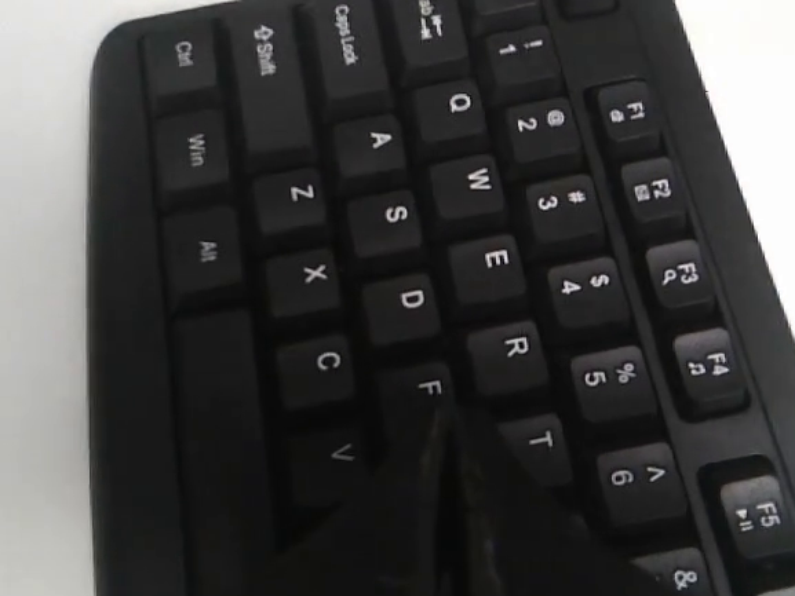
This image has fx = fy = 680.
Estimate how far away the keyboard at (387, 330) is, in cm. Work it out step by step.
Real size ≈ 14.6 cm
Endpoints: (90, 330), (787, 330)
Size in the image = 787 − 90 = 697 px
Depth = focal length × real size ÷ size in the image = 680 × 14.6 ÷ 697 = 14.2 cm
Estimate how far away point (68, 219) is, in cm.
16.8
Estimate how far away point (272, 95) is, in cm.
15.6
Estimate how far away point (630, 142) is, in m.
0.150
